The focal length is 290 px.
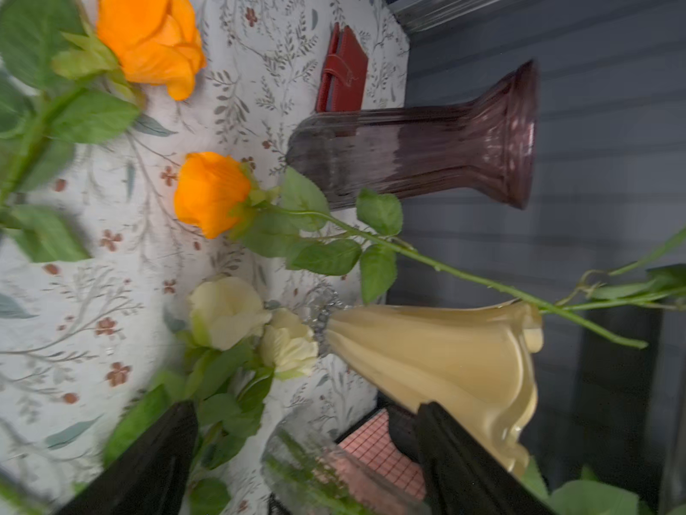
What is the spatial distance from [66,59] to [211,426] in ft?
0.883

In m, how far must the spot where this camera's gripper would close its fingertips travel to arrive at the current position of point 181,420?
0.040

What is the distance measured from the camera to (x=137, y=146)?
0.192 meters

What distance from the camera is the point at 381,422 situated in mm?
549

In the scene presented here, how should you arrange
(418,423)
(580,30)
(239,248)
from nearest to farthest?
(418,423) → (239,248) → (580,30)

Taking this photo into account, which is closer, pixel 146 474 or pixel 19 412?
pixel 146 474

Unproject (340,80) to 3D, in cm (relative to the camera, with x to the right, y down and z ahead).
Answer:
(-0.5, -19.5, 33.8)

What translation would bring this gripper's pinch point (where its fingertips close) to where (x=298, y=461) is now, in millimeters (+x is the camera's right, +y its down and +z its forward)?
(-39, 157, 217)

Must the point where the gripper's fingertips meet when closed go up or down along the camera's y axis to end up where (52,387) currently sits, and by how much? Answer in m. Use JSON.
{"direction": "down", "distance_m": 0.029}

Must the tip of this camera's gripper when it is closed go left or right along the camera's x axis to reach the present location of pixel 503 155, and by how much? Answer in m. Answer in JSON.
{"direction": "right", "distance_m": 0.111}

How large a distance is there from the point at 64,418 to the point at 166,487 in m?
0.167

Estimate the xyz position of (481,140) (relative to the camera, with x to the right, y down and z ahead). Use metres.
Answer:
(0.092, -0.075, 0.207)

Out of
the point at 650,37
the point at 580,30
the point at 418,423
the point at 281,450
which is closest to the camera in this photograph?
the point at 418,423

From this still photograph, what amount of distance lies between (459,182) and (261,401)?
0.805 ft

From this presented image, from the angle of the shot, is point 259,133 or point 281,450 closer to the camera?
point 259,133

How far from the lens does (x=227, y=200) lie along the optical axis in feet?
0.666

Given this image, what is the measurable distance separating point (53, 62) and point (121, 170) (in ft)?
0.230

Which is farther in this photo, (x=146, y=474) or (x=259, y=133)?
(x=259, y=133)

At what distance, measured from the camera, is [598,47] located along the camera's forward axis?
16.58 inches

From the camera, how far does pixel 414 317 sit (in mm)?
291

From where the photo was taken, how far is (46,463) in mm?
167

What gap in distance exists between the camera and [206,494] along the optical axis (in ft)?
0.838

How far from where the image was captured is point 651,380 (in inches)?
15.64

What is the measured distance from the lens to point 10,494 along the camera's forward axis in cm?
15.2

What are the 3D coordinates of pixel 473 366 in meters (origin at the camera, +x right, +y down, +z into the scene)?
(0.098, 0.077, 0.235)

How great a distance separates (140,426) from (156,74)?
217 mm

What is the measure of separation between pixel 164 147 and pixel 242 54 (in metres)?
0.117
